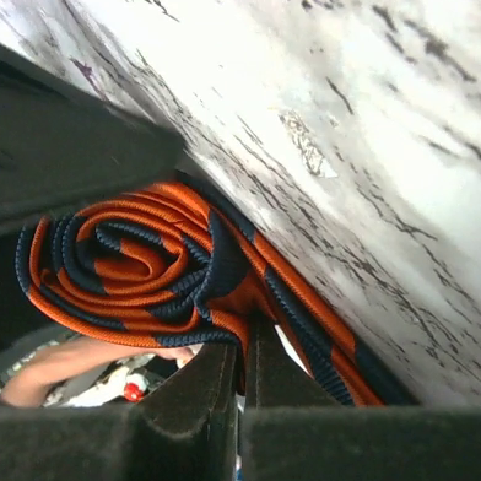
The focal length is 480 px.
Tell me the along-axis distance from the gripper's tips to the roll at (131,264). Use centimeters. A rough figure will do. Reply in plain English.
In the gripper's forward direction, the gap from the tips to the roll at (131,264) measures 1 centimeter.
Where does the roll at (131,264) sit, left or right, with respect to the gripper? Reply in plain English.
Relative to my fingers, the roll at (131,264) is on my left.
